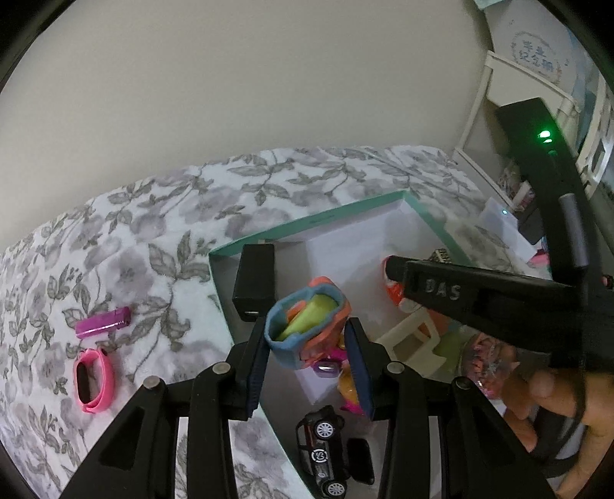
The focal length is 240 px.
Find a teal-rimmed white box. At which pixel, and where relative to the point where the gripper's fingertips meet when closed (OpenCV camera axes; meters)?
(337,216), offset (0.031, -0.082, 0.104)

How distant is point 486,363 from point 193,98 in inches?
18.30

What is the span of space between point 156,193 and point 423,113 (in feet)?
1.606

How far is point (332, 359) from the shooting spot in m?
0.149

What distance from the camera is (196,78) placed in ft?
0.742

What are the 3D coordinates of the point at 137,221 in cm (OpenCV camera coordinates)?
(-21.6, -5.5, 24.3)

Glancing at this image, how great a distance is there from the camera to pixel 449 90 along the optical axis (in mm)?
313

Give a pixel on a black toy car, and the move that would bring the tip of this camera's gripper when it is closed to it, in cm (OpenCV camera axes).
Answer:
[322, 453], offset (1.0, 8.0, -2.2)

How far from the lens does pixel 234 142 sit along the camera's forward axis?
0.325 meters

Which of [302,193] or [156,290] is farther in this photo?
[302,193]

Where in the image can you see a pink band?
[94, 380]

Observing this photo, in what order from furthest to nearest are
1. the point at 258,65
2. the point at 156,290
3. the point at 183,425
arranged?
the point at 258,65
the point at 156,290
the point at 183,425

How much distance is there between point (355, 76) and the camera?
28.3 cm

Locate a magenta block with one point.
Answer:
(104, 326)

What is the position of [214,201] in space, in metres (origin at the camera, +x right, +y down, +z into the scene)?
(-0.111, -0.075, 0.264)

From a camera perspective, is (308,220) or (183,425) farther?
(308,220)

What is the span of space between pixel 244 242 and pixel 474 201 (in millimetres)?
364

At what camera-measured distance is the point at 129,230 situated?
0.771 ft

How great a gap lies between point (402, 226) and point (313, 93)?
0.244m

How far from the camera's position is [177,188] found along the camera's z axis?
27.9cm

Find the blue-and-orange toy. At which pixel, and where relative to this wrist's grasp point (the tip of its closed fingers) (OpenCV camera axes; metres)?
[307,323], offset (0.001, -0.007, -0.023)

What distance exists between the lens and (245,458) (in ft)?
0.406
